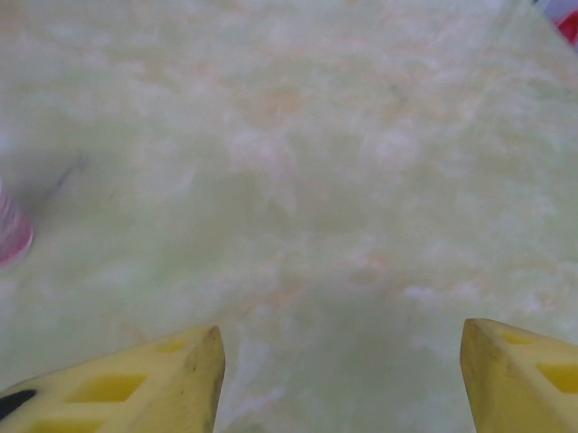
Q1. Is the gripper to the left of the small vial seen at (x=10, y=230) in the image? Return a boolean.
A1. false

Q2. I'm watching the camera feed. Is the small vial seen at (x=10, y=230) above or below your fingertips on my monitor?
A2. above

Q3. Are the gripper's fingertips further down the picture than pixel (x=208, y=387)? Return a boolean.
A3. false

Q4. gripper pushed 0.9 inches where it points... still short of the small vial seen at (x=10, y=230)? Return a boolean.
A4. true

